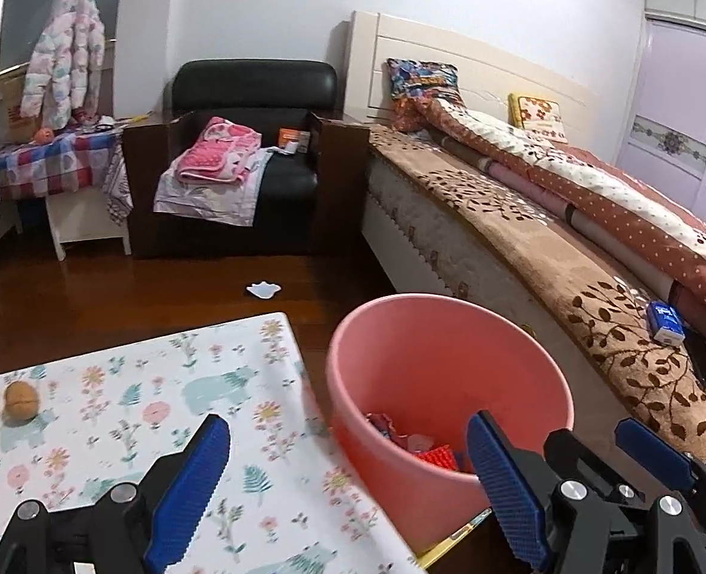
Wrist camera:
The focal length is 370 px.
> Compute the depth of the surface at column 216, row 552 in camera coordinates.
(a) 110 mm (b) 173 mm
b
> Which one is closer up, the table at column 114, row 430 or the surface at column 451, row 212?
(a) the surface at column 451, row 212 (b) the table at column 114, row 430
b
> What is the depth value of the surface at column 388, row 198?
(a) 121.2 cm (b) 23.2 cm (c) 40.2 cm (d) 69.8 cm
a
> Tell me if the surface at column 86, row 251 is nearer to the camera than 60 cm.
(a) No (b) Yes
a
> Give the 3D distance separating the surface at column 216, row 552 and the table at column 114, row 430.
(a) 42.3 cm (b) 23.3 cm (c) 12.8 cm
c
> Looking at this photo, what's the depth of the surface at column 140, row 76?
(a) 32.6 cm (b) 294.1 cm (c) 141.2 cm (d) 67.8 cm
c
